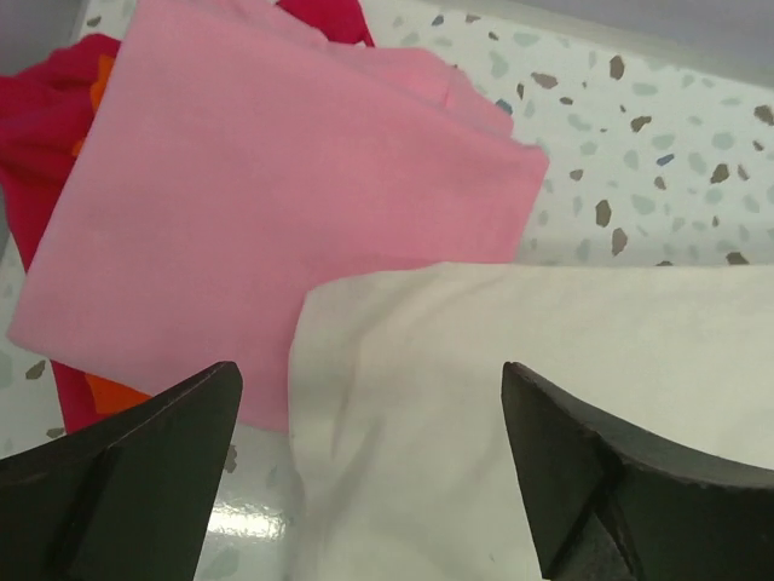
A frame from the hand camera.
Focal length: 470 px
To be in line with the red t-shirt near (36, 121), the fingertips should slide 186 mm left.
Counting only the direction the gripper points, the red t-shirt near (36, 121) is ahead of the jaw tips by 160 mm.
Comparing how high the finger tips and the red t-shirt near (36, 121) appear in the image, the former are lower.
